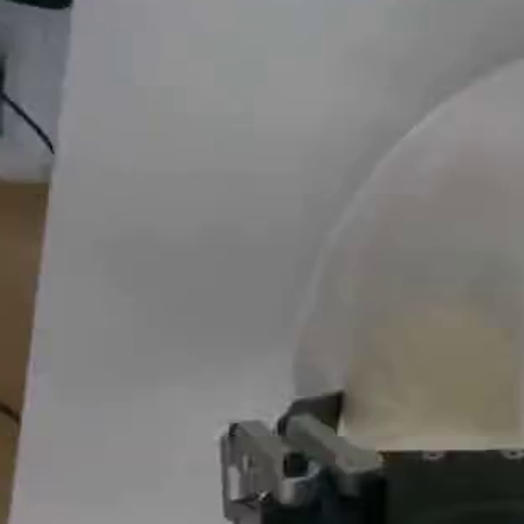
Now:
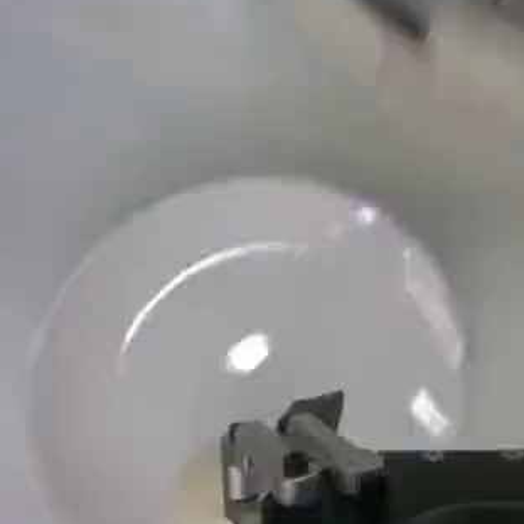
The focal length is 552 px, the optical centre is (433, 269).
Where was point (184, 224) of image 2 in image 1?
[488, 135]
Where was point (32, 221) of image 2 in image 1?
[266, 167]
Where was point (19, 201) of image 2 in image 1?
[245, 138]
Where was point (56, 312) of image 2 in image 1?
[318, 304]
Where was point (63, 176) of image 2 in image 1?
[299, 89]
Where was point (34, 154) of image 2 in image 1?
[256, 62]
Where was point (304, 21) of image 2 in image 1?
out of view
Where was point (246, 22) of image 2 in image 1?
out of view
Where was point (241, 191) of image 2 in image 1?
out of view
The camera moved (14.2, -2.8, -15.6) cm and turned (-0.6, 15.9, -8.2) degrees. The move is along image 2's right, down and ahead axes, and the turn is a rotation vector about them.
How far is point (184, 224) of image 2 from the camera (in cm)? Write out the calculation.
Same point in image 1: (488, 135)
Lens distortion: small
Without the rotation = (488, 135) rotated by (0.6, -15.9, 8.2) degrees = (353, 126)
Shift in x = 353 - 184 = 169 px
Pixels from centre = 353 - 433 = -80 px
Depth = (focal length · move right - pixels from centre · move ahead) / shift = (552 · 14.2 - (-80) · (-15.6)) / 169 = (7838.4 - 1248) / 169 = 6590.4 / 169 = 39.0 cm
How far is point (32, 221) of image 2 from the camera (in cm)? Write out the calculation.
Same point in image 1: (266, 167)
Lens distortion: too large to triangulate
Estimated depth ≈ 36.1 cm
